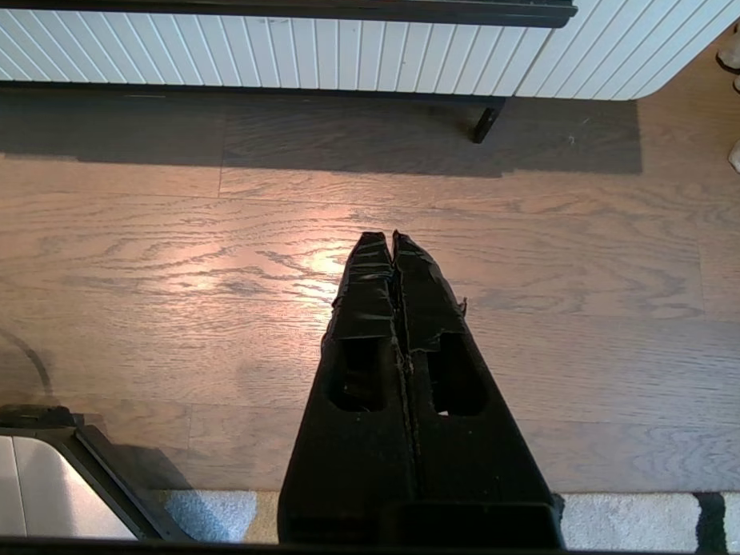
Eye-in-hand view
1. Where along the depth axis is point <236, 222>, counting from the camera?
65.2 centimetres
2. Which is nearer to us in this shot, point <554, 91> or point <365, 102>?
point <554, 91>
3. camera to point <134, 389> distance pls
60.2 centimetres
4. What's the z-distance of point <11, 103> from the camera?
66.7 centimetres
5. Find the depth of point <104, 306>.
62.0 centimetres
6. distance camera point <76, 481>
35.4 centimetres
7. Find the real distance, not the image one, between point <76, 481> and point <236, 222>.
37.1 centimetres
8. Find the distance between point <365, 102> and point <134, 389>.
47.4 centimetres
